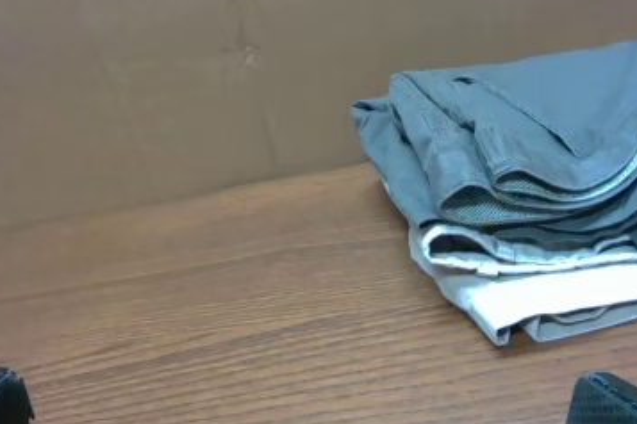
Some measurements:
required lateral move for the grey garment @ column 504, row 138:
right
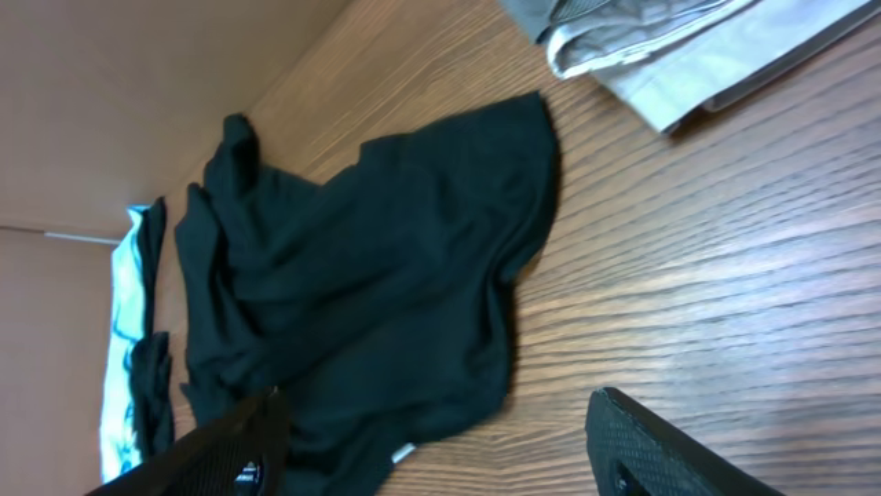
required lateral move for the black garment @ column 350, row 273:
left
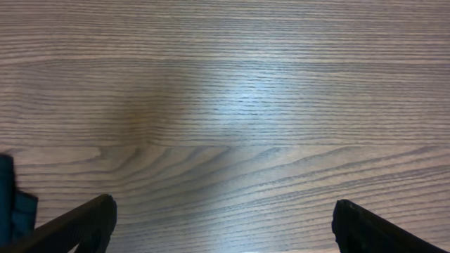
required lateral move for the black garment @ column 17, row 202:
left
